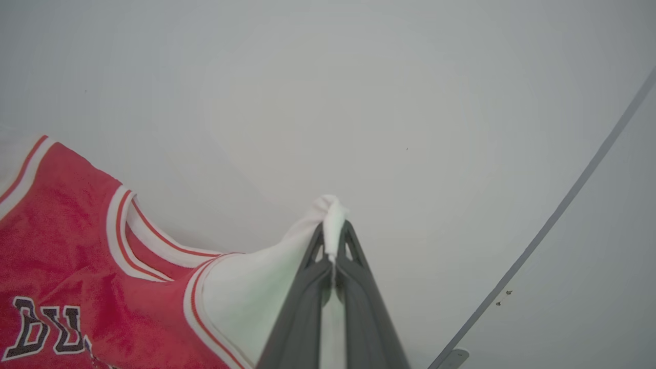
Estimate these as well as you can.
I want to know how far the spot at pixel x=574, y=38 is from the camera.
27.6 centimetres.
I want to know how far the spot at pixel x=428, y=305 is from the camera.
45.2 centimetres.
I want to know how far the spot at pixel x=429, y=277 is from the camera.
43.5 centimetres.
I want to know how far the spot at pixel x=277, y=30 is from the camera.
33.1 centimetres.
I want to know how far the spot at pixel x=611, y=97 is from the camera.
28.5 centimetres.
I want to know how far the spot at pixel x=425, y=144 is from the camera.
35.8 centimetres.
